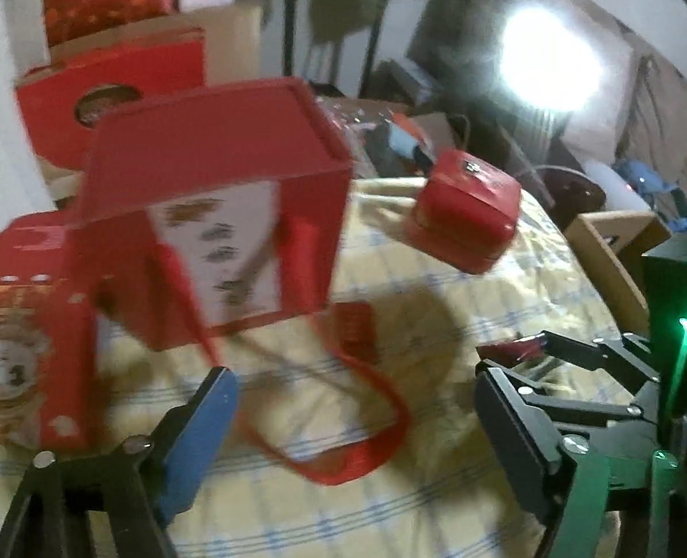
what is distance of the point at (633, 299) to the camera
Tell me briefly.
Roughly 255 millimetres.
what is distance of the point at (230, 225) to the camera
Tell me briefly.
Roughly 141 millimetres.
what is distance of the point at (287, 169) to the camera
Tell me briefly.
Roughly 139 millimetres.
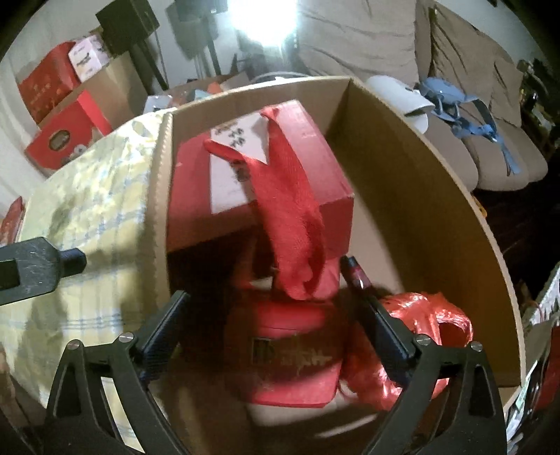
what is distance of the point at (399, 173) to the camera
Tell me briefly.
Roughly 193 millimetres.
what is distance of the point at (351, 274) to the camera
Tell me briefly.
Roughly 194 millimetres.
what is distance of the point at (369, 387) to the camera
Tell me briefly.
Roughly 95 millimetres.
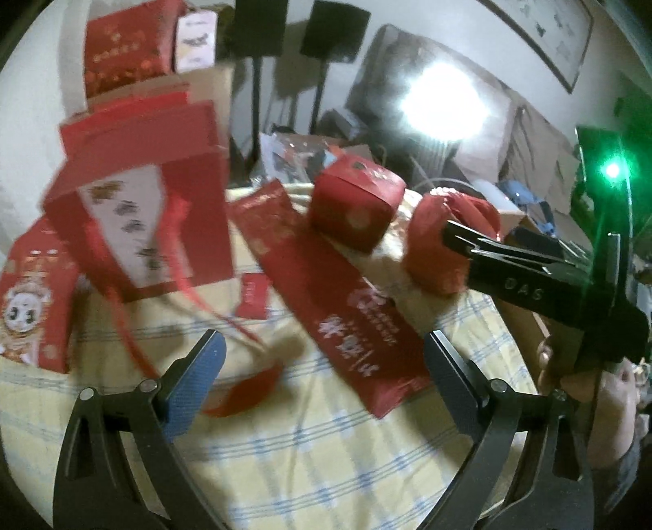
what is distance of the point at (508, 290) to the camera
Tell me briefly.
Roughly 97 millimetres.
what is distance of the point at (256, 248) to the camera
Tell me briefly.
Roughly 218 millimetres.
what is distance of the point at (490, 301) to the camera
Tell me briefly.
Roughly 239 millimetres.
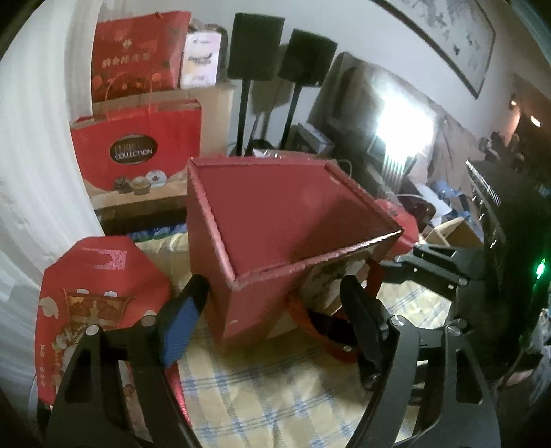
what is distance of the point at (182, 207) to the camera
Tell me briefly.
Roughly 511 millimetres.
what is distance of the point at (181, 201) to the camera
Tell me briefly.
Roughly 517 millimetres.
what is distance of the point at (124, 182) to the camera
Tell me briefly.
Roughly 415 millimetres.
